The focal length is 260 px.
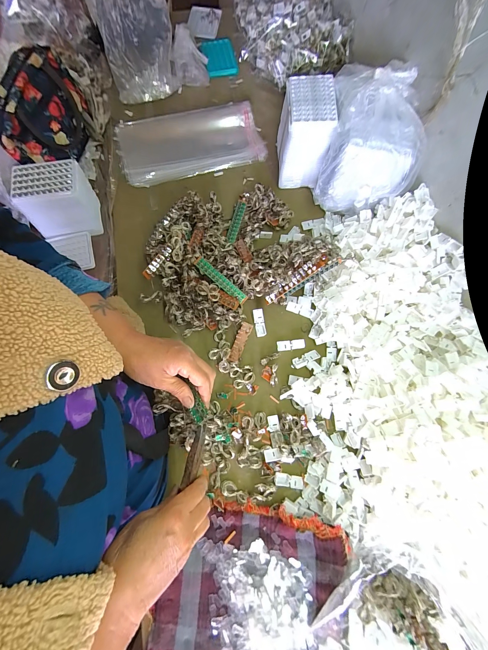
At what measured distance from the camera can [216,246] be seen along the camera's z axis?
552 millimetres

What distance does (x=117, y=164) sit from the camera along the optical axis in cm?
62.3

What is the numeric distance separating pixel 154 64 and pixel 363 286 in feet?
2.488

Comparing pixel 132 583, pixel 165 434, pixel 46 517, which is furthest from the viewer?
pixel 165 434

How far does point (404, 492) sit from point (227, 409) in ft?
1.043

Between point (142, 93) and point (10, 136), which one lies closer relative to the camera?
point (10, 136)

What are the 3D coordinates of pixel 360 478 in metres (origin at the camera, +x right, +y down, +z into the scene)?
(0.207, 0.272, 0.454)

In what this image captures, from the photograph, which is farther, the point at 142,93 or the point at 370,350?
the point at 142,93

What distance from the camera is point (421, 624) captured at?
0.369 metres

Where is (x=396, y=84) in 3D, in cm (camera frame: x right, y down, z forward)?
(26.9, -42.4, 45.1)

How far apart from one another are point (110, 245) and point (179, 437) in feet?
1.518

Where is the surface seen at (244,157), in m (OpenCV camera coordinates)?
(0.000, -0.410, 0.626)

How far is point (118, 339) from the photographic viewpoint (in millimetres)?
304

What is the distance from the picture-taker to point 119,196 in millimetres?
602

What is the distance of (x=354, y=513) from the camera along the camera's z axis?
1.420ft

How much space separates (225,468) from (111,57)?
3.082 feet

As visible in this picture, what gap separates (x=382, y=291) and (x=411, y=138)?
27.0 centimetres

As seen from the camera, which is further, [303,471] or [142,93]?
[142,93]

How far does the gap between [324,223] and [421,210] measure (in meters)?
0.183

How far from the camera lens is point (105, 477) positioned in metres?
0.228

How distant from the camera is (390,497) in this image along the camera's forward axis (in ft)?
1.369

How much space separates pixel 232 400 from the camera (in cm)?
48.6

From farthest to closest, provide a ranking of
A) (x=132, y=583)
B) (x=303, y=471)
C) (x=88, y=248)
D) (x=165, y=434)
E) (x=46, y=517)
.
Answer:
1. (x=88, y=248)
2. (x=303, y=471)
3. (x=165, y=434)
4. (x=132, y=583)
5. (x=46, y=517)
